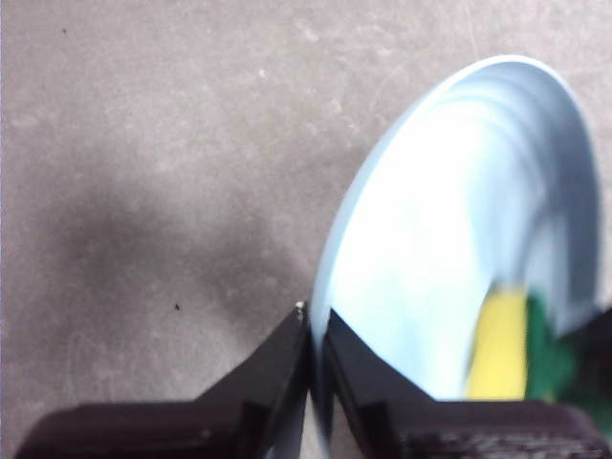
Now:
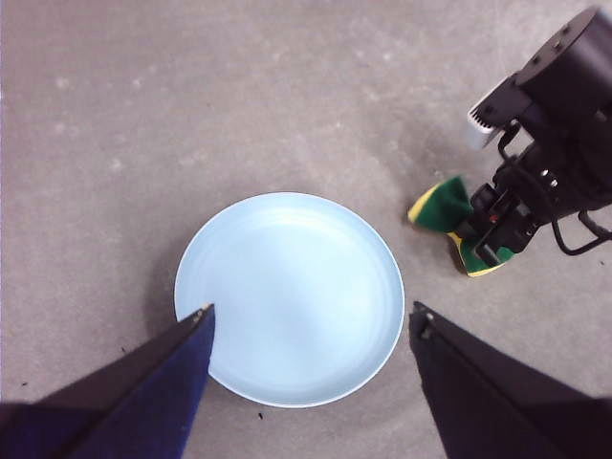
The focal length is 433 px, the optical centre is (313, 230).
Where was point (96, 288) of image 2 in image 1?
out of view
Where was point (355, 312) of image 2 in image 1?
hidden
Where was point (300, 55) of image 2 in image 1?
out of view
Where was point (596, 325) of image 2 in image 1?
hidden
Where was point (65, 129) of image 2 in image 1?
out of view
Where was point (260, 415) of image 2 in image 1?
out of view
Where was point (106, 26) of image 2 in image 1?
out of view
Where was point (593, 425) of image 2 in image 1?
on the gripper
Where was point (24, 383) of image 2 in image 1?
out of view
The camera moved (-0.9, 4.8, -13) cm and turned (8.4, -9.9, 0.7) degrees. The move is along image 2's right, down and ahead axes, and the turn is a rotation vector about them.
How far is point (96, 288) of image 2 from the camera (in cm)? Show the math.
Same point in image 1: out of view, so can't triangulate
Estimated depth ~ 38.5 cm
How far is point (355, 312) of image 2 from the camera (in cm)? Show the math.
Same point in image 1: hidden, so can't triangulate
Estimated depth ~ 39.9 cm
